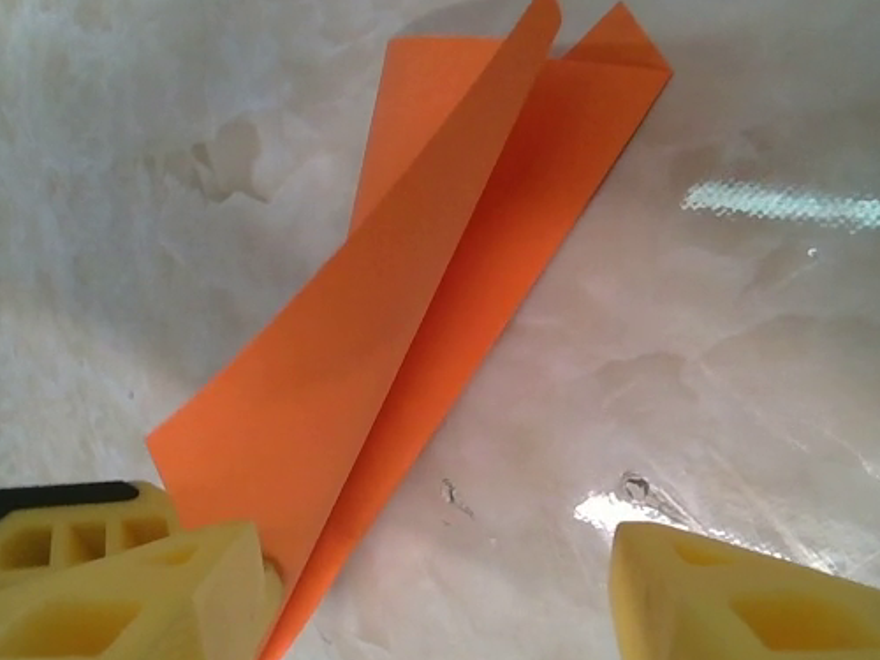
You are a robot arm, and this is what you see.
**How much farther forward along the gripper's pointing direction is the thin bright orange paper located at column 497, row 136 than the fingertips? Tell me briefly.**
Estimated 5.4 centimeters.

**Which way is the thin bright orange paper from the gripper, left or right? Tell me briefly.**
I'm going with right.

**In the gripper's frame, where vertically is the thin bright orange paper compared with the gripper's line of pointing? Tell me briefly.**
Looks like 4.4 centimeters up.

